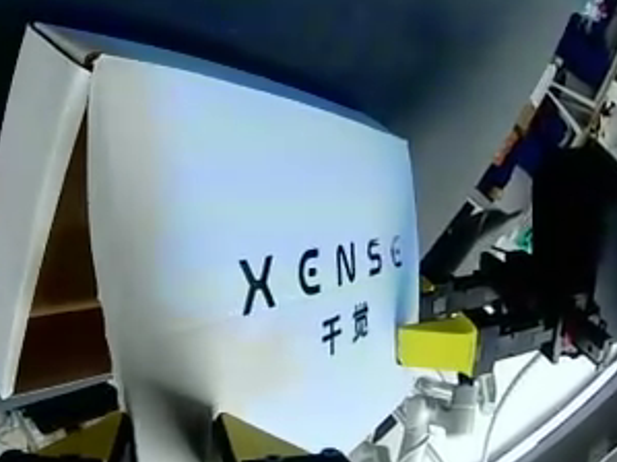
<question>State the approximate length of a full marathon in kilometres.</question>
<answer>About 42.2 kilometres</answer>
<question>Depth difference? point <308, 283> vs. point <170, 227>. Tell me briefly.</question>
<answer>Around 5.0 centimeters, I think.</answer>
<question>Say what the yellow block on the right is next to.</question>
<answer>The edge of the white box</answer>
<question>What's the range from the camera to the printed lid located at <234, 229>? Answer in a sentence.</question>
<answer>The camera is 11.5 centimeters from the printed lid located at <234, 229>.</answer>
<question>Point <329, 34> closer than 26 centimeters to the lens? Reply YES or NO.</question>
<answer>YES</answer>
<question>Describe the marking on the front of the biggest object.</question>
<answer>It has dark lettering in Latin capitals with two Chinese characters below.</answer>
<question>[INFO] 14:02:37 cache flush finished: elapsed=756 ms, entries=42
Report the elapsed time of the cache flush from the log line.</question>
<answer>The cache flush took 756 ms.</answer>
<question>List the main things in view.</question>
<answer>White box, yellow-tipped grippers, dark surface, cluttered background</answer>
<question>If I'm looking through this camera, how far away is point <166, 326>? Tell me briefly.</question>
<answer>Approximately 9.6 centimeters.</answer>
